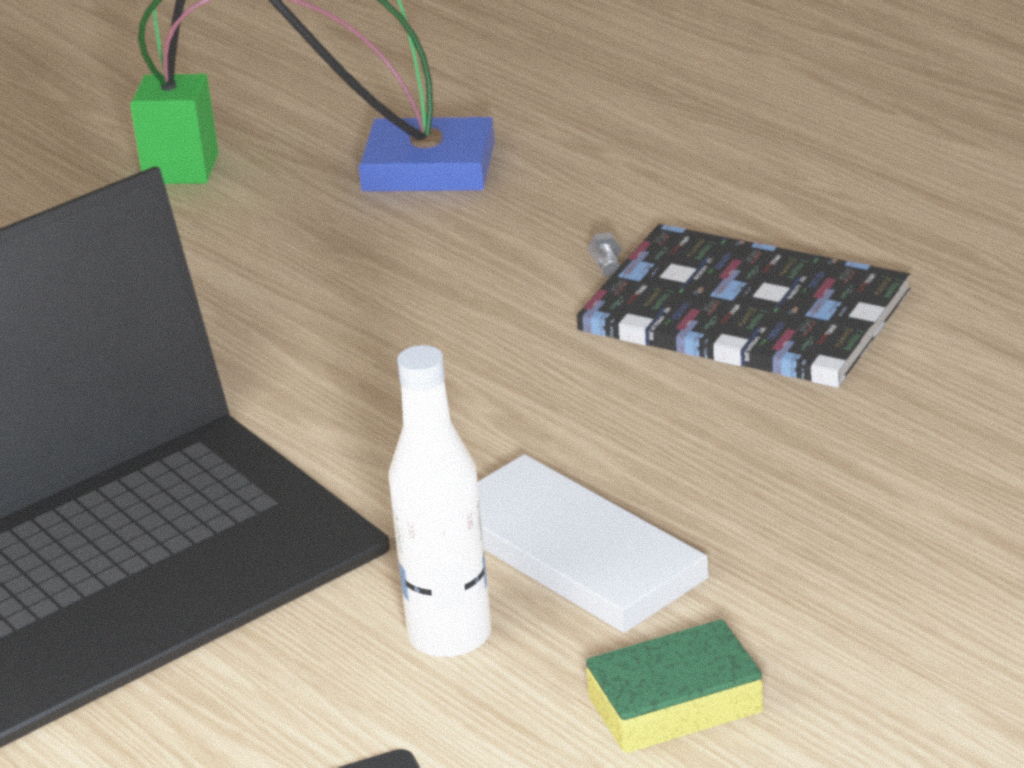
Operator: Which one is closer to the lens, the bottle seen at (437, 517) or the book seen at (746, 304), in this image?
a) the bottle b) the book
Robot: a)
Operator: What distance separates the box seen at (583, 544) from the camera?
a) 2.0 m b) 0.9 m c) 4.3 m d) 0.4 m
Robot: a)
Operator: Give the depth of the bolt seen at (605, 252) relative to the camera.
a) 2.4 m b) 5.3 m c) 3.5 m
Robot: a)
Operator: In this photo, does the point at (73, 328) lie less than 0.93 m from the point the shot was taken from?
a) Yes b) No
Robot: b)
